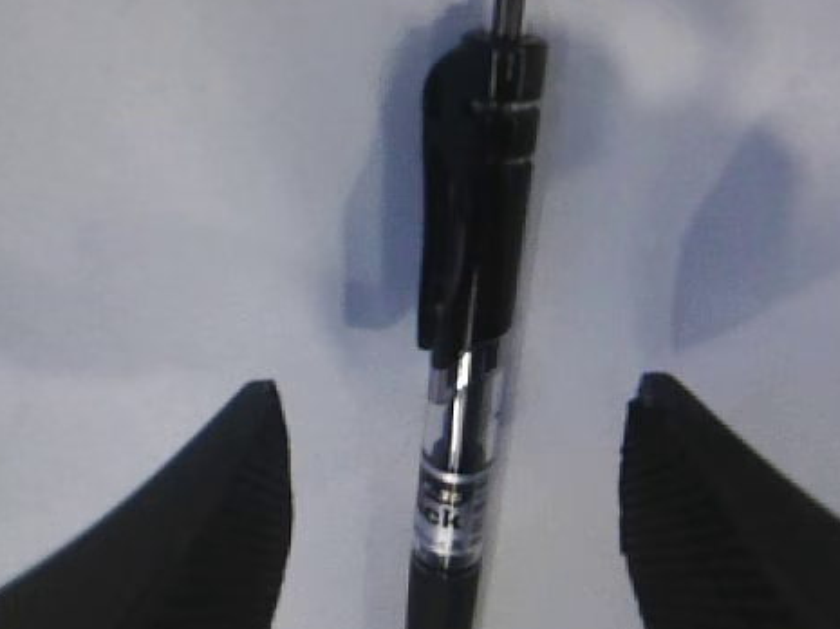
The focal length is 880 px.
Q1. If the hand keeps moving straight where it points, how far until the fingertips are level with the black pen at (483,89)?
A1. approx. 0.4 inches

Q2. In the tool frame, what's the up-or-down component of the offset to the black pen at (483,89) from the tool axis?
A2. up: 1.6 inches

Q3. Sideways adjustment for the black pen at (483,89)?
A3. right: 0.2 inches

